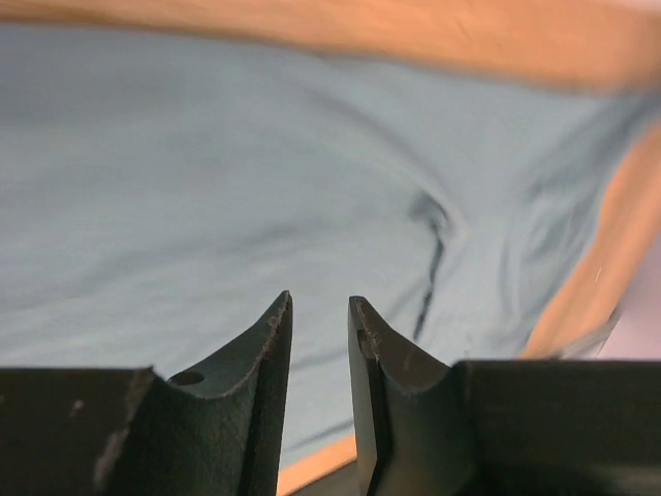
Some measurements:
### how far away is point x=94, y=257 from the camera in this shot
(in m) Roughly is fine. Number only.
0.21

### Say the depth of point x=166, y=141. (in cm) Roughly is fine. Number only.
20

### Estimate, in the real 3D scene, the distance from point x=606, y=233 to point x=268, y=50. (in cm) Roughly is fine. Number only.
55

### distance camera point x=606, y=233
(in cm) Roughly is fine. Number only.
55

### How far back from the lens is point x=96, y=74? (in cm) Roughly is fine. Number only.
17

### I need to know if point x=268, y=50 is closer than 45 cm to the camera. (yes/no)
yes

